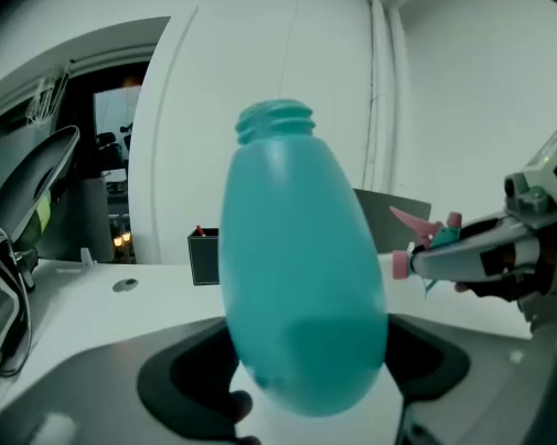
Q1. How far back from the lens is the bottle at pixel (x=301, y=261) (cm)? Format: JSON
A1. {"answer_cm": 4.6}

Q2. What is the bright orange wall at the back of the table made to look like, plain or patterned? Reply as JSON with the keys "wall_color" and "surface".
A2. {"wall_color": "white, not bright orange", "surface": "plain"}

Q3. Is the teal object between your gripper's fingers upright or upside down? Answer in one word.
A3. Upright

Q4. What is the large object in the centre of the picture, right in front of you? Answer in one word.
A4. Bottle

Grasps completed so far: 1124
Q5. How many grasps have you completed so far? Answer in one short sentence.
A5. I have completed 1124 grasps so far.

